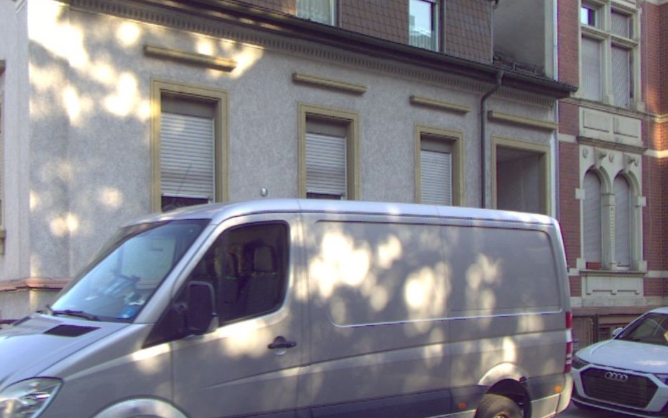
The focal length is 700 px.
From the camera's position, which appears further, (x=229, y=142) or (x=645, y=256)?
(x=645, y=256)

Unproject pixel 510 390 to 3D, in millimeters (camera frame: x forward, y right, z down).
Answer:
(7281, 1742, 1764)

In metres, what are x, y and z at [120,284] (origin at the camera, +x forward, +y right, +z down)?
(5.03, -1.59, 0.53)

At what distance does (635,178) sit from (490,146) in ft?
17.8

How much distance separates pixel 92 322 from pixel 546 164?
46.3 feet

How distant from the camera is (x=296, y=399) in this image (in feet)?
16.5

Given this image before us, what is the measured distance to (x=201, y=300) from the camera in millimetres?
4476

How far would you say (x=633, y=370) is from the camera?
29.7 ft

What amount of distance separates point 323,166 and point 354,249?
7.30 meters

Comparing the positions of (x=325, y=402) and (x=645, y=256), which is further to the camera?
(x=645, y=256)

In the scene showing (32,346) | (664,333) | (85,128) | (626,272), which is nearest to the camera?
(32,346)

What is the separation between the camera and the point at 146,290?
446 cm

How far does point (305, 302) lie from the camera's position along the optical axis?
5.20m

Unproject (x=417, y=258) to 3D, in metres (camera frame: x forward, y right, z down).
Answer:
(6.07, 0.68, 0.40)

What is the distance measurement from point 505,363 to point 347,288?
201 cm

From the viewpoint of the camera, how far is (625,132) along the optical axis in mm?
19093

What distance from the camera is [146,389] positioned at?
4.27 metres

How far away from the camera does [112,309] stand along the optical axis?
170 inches

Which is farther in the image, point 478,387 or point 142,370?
point 478,387

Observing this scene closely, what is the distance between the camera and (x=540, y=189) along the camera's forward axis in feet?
54.9

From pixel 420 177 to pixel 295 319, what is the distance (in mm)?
9632

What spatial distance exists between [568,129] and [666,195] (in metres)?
3.94

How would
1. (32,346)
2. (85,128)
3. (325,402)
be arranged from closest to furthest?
1. (32,346)
2. (325,402)
3. (85,128)
